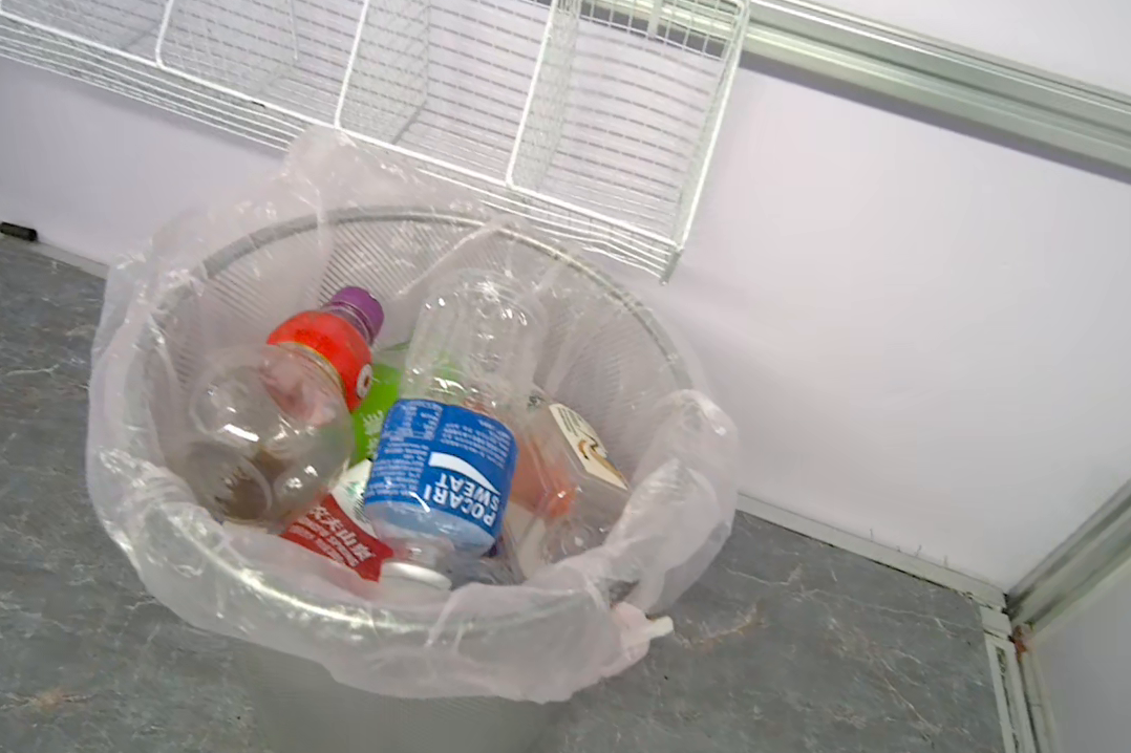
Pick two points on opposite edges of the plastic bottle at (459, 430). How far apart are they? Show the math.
Actual size: about 6.0 cm
Edge pixels: (388, 413), (516, 445)
Size in the image = sqrt((516 - 388)^2 + (445 - 413)^2) = 132 px
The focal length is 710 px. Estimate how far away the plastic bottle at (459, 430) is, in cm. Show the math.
Depth = focal length * actual size / size in the image = 710 * 6.0 / 132 = 32.3 cm
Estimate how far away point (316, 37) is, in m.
0.56
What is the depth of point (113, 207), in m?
0.73
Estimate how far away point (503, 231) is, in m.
0.42
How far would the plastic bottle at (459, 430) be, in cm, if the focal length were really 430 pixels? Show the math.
Depth = focal length * actual size / size in the image = 430 * 6.0 / 132 = 19.5 cm
